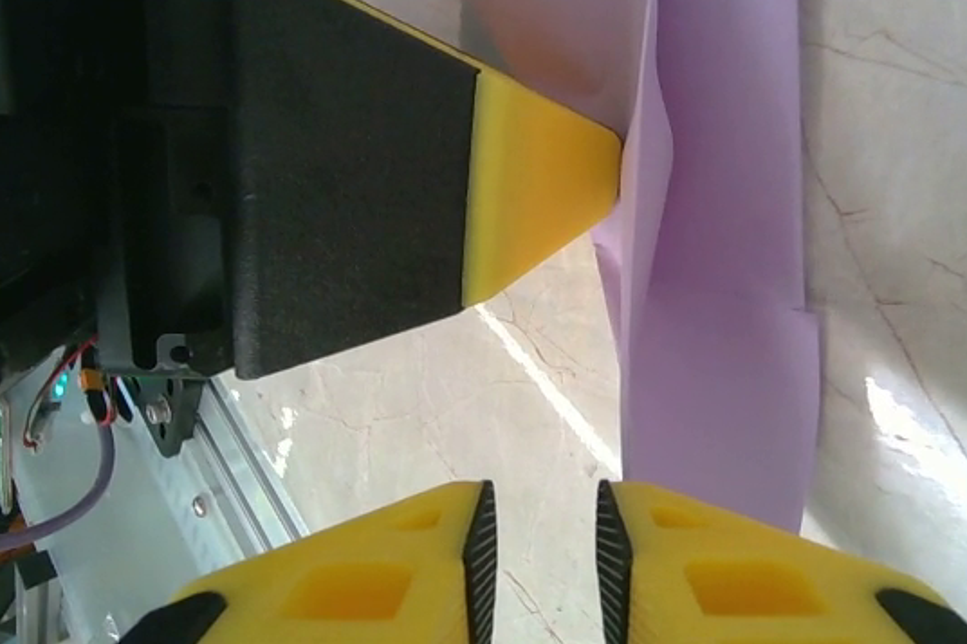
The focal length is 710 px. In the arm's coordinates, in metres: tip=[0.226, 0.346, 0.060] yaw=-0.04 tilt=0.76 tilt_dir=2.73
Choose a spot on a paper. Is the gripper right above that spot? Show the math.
Paper: pixel (724, 266)
Where the gripper would land: (720, 400)
Error right in the image ~ -0.001 m
Error up in the image ~ 0.024 m
Image right, in the arm's axes = (cos(yaw), sin(yaw)) = (cos(-0.04), sin(-0.04)) = (0.999, -0.040)
Image up, in the arm's axes = (-sin(yaw), cos(yaw)) = (0.040, 0.999)
Move = error right * image right + error up * image up = -0.001 * (0.999, -0.040) + 0.024 * (0.040, 0.999) = (0.000, 0.024) m
Goal = tip + move = (0.226, 0.346) + (0.000, 0.024) = (0.226, 0.370) m
Distance to move = sqrt(0.000**2 + 0.024**2) = 0.024 m
Lined up (within 0.02 m)? 0.024 >= 0.02, so no
